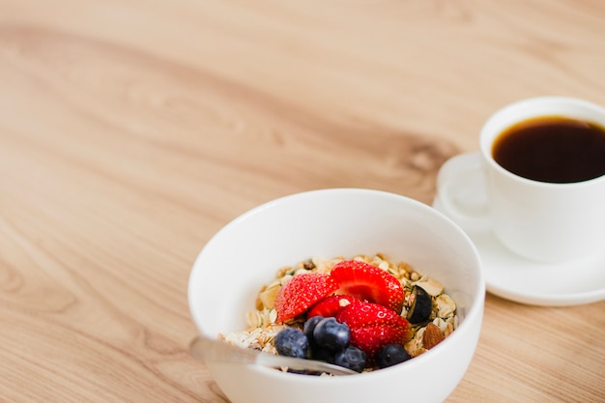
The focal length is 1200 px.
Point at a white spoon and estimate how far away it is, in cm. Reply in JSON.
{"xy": [257, 357], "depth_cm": 52.2}
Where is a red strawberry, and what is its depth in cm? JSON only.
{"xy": [368, 283], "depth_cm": 58.6}
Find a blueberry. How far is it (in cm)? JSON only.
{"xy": [331, 334], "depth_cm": 54.5}
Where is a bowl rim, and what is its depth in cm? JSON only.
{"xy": [460, 332], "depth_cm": 52.6}
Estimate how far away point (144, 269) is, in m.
0.685
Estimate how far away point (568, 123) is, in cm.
67.3
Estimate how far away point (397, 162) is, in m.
0.754
